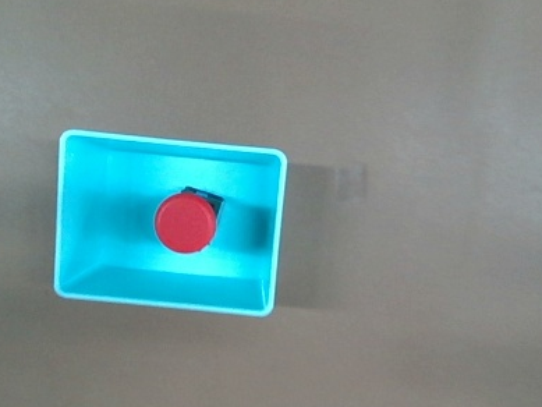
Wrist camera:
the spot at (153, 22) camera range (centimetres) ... 40.5
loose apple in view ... No
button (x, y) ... (188, 225)
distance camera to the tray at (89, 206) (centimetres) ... 38.4
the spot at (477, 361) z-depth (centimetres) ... 41.9
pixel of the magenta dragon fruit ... Not in frame
